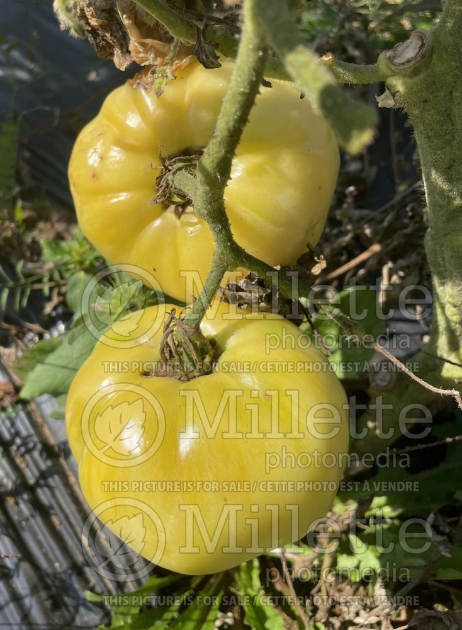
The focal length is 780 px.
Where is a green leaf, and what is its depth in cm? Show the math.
Location: (340, 341)
Edges: (340, 378), (362, 286)
Size in pixels = sqrt((362 - 340)^2 + (378 - 286)^2) = 95 px
Real size ≈ 4.1 cm
Depth = focal length * real size / size in pixels = 780 * 4.1 / 95 = 33.7 cm
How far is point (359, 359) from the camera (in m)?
0.330
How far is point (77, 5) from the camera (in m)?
0.296
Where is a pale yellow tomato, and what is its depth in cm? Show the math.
Location: (208, 440)
Edges: (70, 440), (347, 440)
Size in pixels = 347 - 70 = 277 px
Real size ≈ 9.2 cm
Depth = focal length * real size / size in pixels = 780 * 9.2 / 277 = 25.9 cm
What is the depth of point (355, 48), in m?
0.392
